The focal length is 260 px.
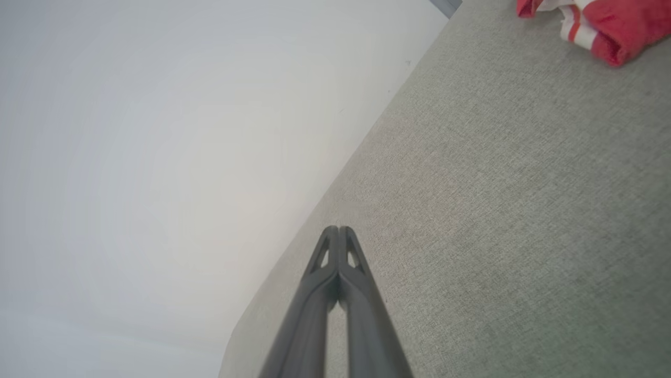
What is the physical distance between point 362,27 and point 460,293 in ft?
1.551

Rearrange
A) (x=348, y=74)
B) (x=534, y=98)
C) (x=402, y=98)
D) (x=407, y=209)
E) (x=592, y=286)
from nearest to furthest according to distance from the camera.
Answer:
(x=592, y=286) → (x=534, y=98) → (x=407, y=209) → (x=402, y=98) → (x=348, y=74)

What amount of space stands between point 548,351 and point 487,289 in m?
0.038

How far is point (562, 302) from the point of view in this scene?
4.47 inches

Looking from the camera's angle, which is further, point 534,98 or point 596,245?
point 534,98

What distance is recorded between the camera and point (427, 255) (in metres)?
0.187

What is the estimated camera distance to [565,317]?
110mm

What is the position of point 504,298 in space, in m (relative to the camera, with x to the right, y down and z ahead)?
(0.090, 0.058, 0.135)

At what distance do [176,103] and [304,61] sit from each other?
23.7cm

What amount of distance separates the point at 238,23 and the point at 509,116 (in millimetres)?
425

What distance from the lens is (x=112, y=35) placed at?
0.372 m

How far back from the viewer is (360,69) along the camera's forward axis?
496 mm

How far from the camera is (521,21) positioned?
8.13 inches

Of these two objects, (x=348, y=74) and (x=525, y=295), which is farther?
(x=348, y=74)

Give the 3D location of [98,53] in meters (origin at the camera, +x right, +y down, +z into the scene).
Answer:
(-0.362, -0.208, 0.379)

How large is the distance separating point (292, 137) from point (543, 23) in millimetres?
416

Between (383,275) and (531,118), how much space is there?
0.507 ft

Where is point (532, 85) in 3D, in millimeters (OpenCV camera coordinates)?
(134, -70, 171)

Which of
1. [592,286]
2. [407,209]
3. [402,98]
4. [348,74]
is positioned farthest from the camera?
[348,74]

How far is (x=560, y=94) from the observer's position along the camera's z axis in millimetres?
151

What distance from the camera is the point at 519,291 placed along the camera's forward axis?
0.428 feet

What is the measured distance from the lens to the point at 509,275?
0.137 metres

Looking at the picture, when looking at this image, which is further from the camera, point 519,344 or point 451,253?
point 451,253
